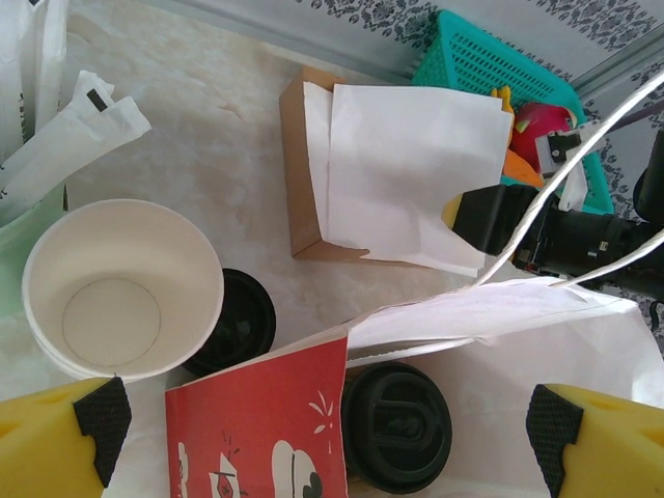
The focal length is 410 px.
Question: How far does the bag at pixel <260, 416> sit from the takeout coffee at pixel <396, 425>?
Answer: About 14.4cm.

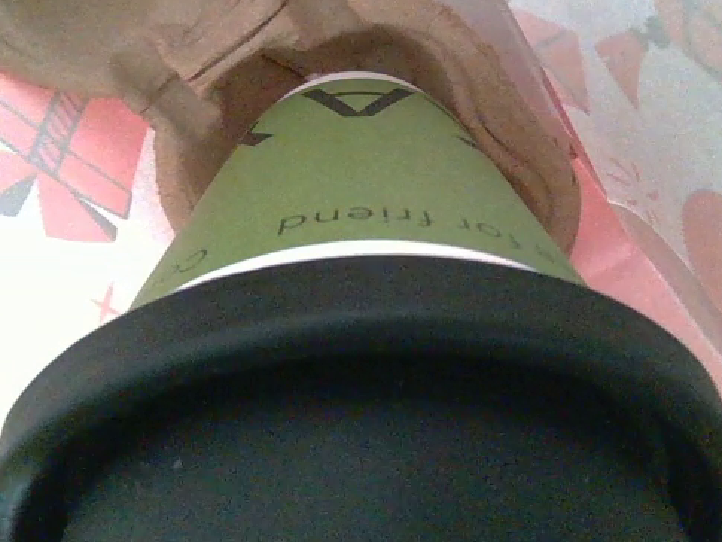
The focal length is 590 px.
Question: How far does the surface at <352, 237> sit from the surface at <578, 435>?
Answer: About 3.6cm.

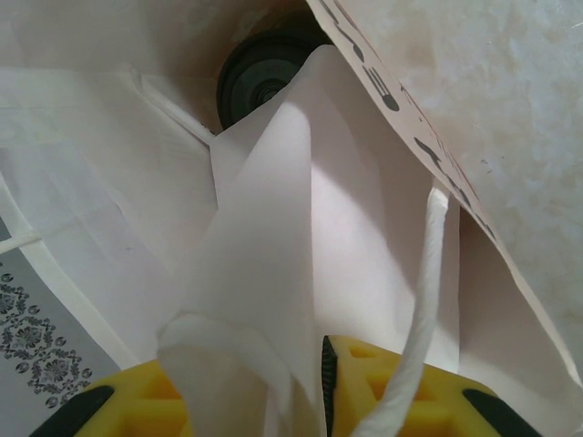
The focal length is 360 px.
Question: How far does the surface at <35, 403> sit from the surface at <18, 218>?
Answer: About 45.3cm.

